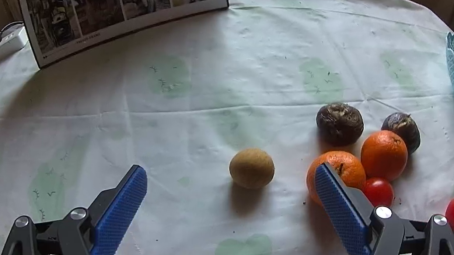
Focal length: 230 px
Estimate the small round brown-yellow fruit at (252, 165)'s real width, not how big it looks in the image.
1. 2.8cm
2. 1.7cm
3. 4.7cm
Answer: 1.
